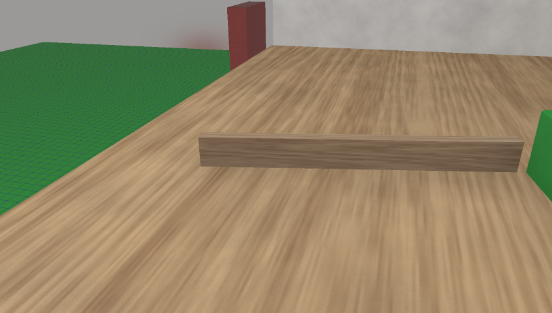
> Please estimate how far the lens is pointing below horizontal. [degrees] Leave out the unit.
24
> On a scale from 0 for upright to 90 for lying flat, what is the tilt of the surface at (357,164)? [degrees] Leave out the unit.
0
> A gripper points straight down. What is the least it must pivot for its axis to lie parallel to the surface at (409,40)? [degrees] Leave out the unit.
0
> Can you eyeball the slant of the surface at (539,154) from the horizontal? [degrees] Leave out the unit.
90
